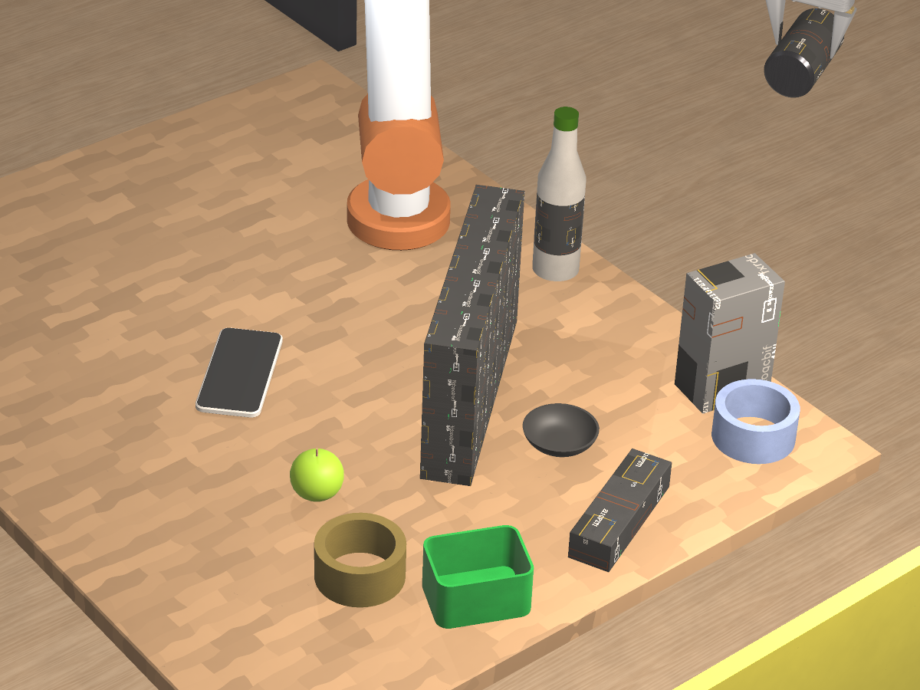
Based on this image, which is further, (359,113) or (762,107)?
(762,107)

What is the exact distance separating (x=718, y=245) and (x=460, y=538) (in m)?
2.07

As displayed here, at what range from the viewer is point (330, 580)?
8.699 ft

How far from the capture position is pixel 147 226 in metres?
3.22

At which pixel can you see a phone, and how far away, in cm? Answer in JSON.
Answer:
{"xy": [239, 372], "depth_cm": 296.5}

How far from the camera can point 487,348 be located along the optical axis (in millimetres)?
2806

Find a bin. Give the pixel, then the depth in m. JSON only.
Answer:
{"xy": [477, 576], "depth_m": 2.701}

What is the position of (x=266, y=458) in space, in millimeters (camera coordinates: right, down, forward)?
(-222, 130, 2854)

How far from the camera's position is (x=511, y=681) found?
12.193 ft

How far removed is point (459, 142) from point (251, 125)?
4.954 ft

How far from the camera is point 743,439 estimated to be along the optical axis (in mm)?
2859

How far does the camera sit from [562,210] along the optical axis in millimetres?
3085

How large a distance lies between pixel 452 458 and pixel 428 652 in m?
0.28

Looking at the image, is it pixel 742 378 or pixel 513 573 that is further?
pixel 742 378

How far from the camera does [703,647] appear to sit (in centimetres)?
378.8

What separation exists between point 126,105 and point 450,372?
238.3 centimetres

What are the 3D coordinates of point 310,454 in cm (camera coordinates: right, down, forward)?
(-16.6, 12.2, 277.6)

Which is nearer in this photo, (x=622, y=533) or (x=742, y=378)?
(x=622, y=533)

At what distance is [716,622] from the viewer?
150.87 inches
